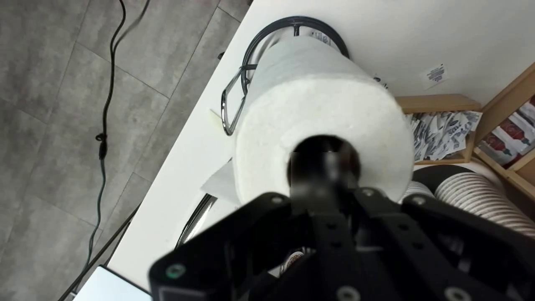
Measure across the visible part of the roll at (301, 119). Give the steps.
Actual size ≈ 8.8 cm
Endpoints: (239, 121), (405, 117)
Size in pixels = √((405 − 239)² + (121 − 117)²) = 166 px
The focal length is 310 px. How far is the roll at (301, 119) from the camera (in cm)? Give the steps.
Distance = focal length × actual size / size in pixels = 310 × 8.8 / 166 = 16.4 cm
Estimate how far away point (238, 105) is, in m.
0.499
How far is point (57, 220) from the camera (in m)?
1.743
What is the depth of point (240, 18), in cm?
125.0
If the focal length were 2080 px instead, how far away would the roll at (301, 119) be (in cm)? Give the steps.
Distance = focal length × actual size / size in pixels = 2080 × 8.8 / 166 = 110.3 cm
